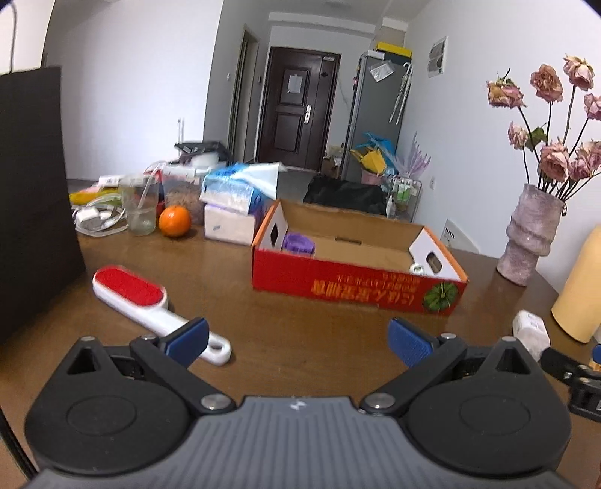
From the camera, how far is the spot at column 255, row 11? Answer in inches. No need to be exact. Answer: 109 in
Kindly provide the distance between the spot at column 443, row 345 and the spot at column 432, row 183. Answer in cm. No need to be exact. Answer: 205 cm
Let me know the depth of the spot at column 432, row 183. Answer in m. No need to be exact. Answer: 1.84 m
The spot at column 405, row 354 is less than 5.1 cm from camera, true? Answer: No
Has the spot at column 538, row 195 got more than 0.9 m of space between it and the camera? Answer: No
